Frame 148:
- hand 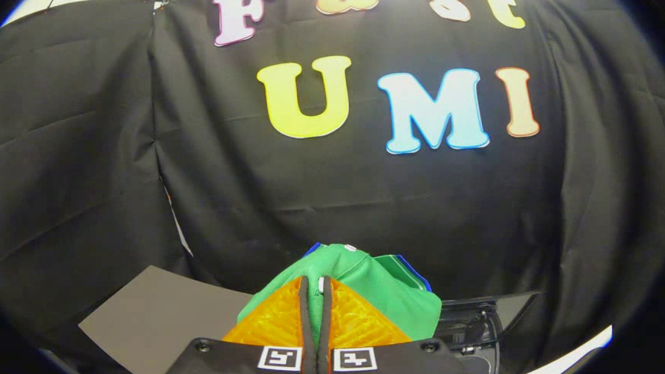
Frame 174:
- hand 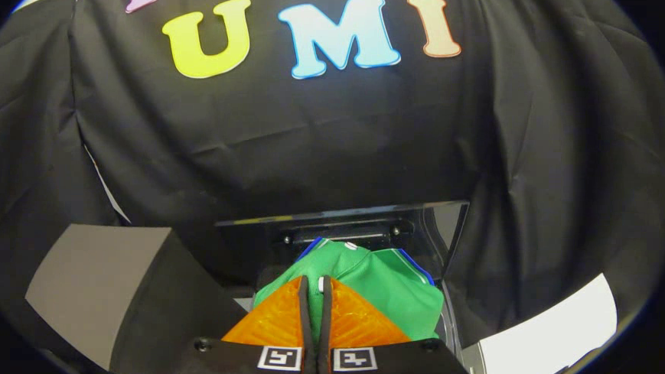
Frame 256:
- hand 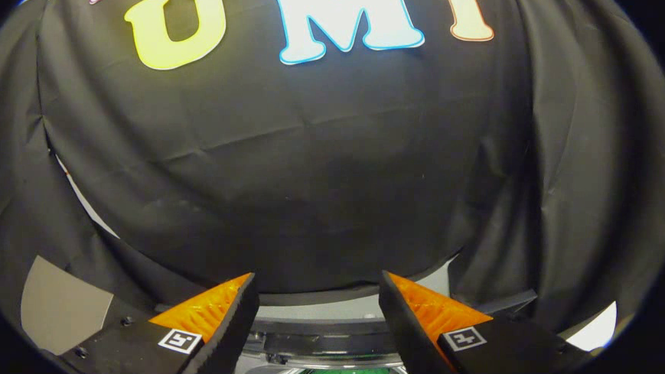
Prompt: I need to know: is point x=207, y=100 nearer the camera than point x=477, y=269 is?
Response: yes

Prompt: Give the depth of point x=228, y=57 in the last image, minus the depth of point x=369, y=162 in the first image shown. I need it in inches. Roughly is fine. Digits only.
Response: -13

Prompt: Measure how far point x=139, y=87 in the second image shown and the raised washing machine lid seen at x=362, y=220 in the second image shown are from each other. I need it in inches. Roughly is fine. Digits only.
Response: 35

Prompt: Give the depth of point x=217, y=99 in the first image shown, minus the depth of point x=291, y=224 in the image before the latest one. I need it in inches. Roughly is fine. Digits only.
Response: 18

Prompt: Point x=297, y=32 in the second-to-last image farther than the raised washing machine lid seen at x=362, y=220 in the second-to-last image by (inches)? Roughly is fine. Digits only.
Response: 12

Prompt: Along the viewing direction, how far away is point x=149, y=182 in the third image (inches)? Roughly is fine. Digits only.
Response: 26

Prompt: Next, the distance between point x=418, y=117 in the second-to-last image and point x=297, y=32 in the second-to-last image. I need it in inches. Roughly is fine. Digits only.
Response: 21

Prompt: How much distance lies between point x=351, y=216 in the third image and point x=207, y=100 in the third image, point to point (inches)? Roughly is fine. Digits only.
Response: 22

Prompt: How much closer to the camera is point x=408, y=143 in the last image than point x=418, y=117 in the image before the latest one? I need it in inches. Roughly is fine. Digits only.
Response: 6

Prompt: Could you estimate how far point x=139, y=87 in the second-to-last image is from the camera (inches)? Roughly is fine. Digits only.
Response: 24

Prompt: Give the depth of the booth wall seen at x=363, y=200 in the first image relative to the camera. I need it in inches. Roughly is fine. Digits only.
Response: 34

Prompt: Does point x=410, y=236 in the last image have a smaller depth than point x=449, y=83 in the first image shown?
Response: no

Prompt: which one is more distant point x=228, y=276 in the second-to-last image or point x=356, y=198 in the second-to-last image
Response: point x=228, y=276 in the second-to-last image

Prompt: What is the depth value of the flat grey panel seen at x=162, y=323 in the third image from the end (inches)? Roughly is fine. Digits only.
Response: 12

